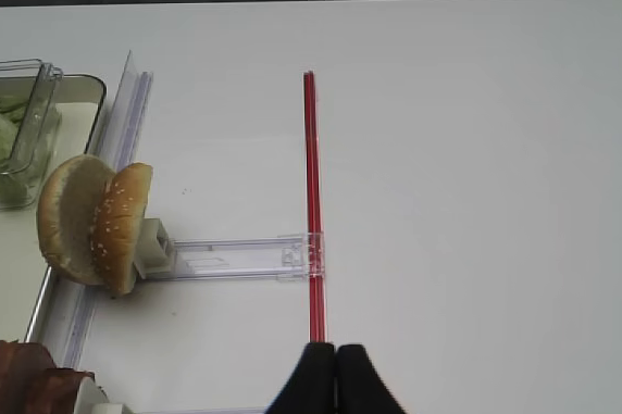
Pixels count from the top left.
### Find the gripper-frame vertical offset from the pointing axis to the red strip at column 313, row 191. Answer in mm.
down by 54

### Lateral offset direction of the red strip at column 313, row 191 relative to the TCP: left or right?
left

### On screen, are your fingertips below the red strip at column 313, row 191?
yes

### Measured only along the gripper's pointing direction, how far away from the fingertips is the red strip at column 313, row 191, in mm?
334

